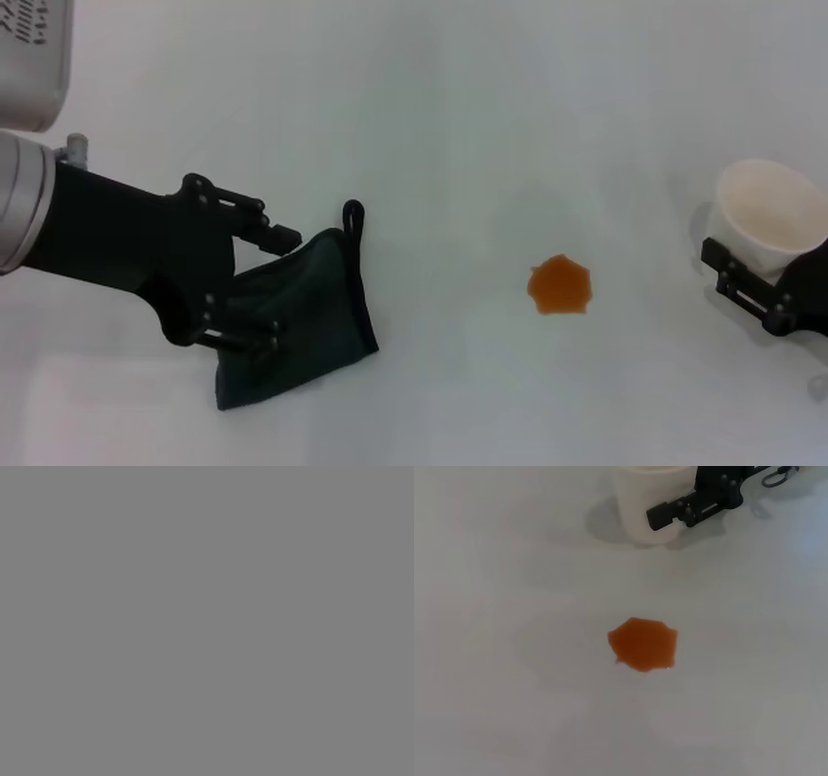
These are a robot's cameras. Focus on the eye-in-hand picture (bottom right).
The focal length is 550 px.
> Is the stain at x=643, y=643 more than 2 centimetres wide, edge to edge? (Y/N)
Y
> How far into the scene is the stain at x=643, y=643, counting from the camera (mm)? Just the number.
391
